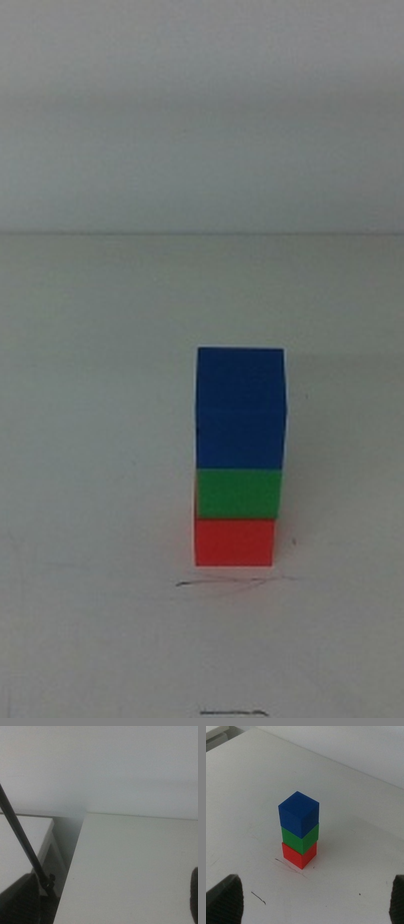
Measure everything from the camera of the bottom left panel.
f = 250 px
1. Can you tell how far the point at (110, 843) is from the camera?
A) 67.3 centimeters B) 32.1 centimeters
A
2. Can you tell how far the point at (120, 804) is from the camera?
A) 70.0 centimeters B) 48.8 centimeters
A
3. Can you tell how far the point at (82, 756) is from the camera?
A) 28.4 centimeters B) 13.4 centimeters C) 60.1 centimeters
C
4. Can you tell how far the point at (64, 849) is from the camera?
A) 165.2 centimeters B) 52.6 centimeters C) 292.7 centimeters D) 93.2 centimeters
D
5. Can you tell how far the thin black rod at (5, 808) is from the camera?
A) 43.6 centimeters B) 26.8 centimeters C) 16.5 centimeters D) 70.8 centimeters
A
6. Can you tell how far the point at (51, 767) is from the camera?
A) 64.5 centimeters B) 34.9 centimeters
A
